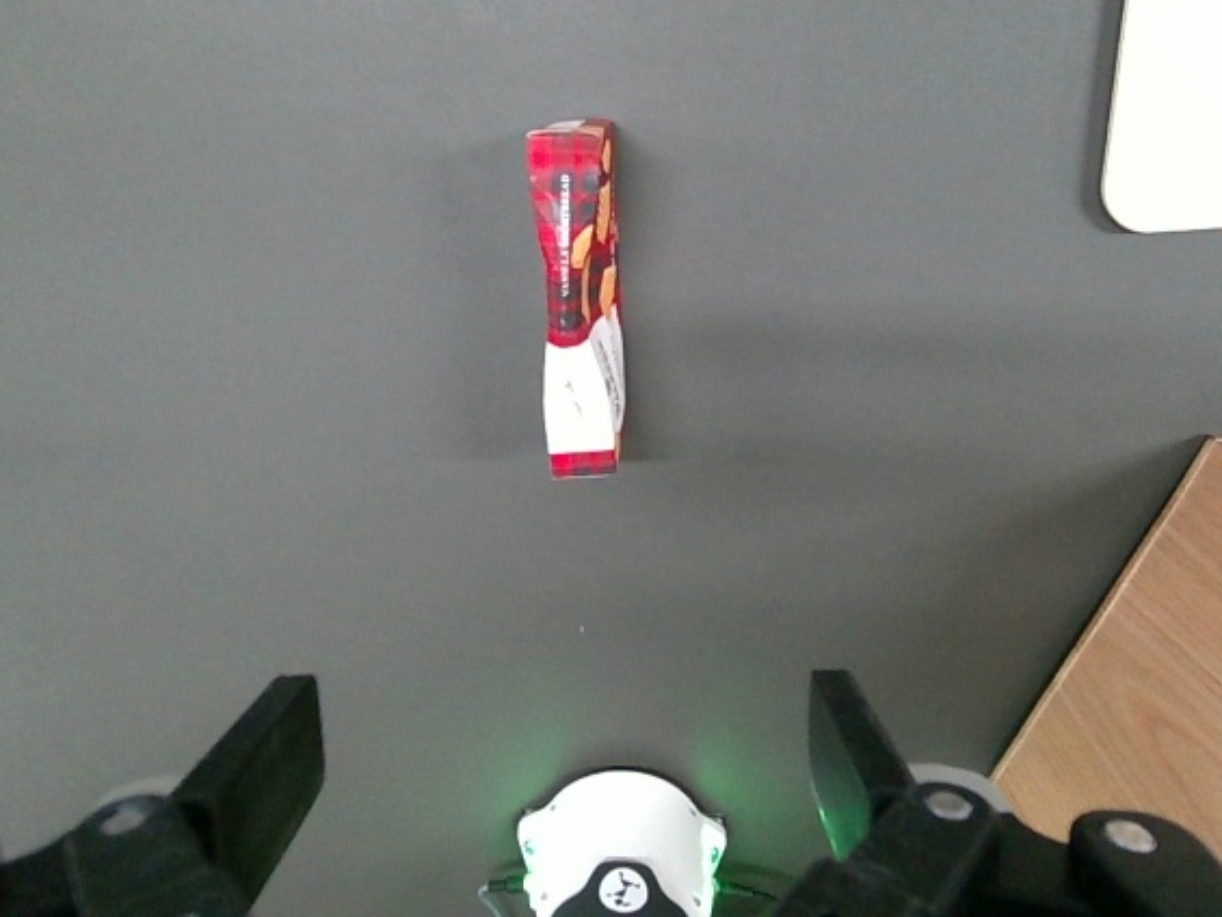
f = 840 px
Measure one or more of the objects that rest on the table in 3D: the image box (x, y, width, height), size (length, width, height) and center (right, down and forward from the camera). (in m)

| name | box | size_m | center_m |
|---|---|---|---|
| red snack box | [528, 119, 97, 359] | [0.204, 0.045, 0.119] | [-0.017, -0.106, 0.525] |

